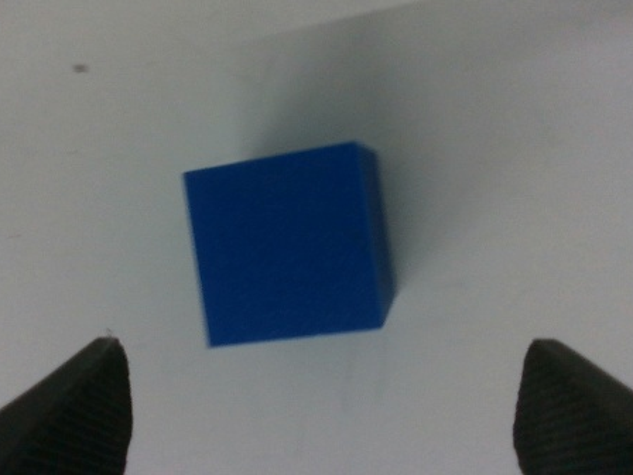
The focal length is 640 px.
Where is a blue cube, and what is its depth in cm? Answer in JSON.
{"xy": [284, 208], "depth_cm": 17.9}
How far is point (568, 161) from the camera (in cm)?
21.0
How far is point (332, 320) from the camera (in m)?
0.178
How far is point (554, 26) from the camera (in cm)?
20.7
